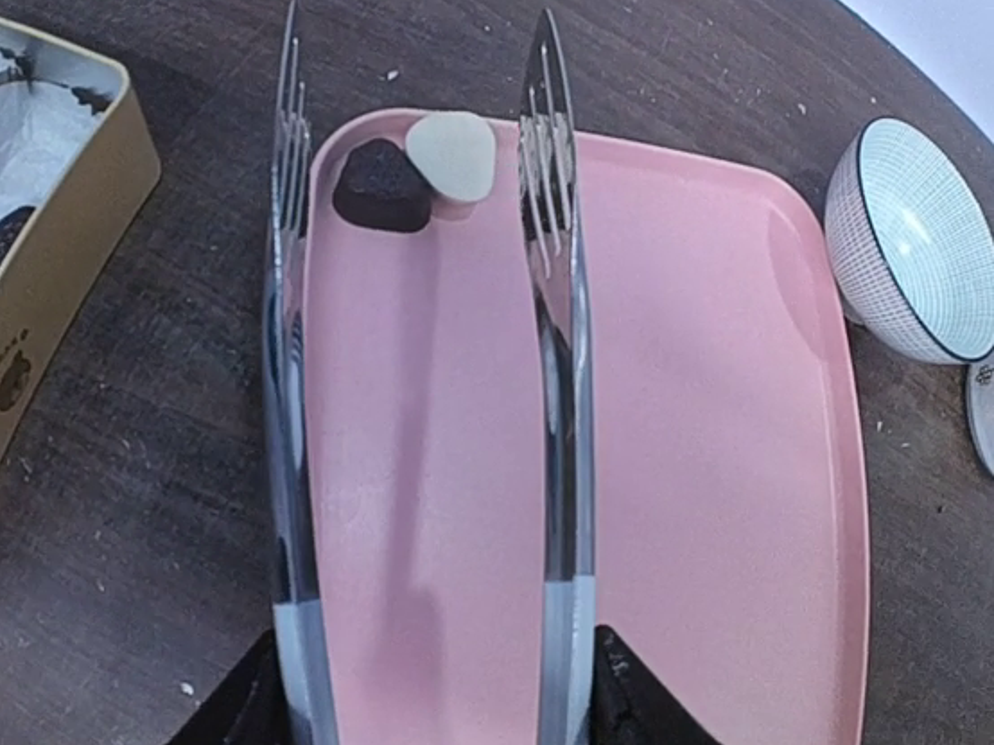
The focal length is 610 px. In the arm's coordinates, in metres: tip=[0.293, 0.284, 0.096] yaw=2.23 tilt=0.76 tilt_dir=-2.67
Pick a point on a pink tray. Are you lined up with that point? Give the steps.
Pink tray: at (729, 444)
Spot straight below the gripper: (389, 603)
Offset right in the picture ≈ 0.126 m
Offset up in the picture ≈ 0.048 m
Picture right, in the arm's axes = (cos(yaw), sin(yaw)) = (cos(2.23), sin(2.23)) = (-0.612, 0.790)
Picture up, in the arm's axes = (-sin(yaw), cos(yaw)) = (-0.790, -0.612)
Move = offset right * picture right + offset up * picture up = 0.126 * (-0.612, 0.790) + 0.048 * (-0.790, -0.612) = (-0.115, 0.070) m
Goal = tip + move = (0.293, 0.284) + (-0.115, 0.070) = (0.178, 0.354) m
Distance to move = sqrt((-0.115)^2 + 0.070^2) = 0.135 m
Lined up (within 0.02 m)? 0.135 >= 0.02, so no
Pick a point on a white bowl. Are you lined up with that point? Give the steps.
White bowl: at (908, 232)
Spot straight below the gripper: (389, 603)
Offset right in the picture ≈ 0.246 m
Offset up in the picture ≈ 0.140 m
Picture right, in the arm's axes = (cos(yaw), sin(yaw)) = (cos(2.23), sin(2.23)) = (-0.612, 0.790)
Picture up, in the arm's axes = (-sin(yaw), cos(yaw)) = (-0.790, -0.612)
Move = offset right * picture right + offset up * picture up = 0.246 * (-0.612, 0.790) + 0.140 * (-0.790, -0.612) = (-0.261, 0.109) m
Goal = tip + move = (0.293, 0.284) + (-0.261, 0.109) = (0.032, 0.393) m
Distance to move = sqrt((-0.261)^2 + 0.109^2) = 0.283 m
Lined up (within 0.02 m)? 0.283 >= 0.02, so no
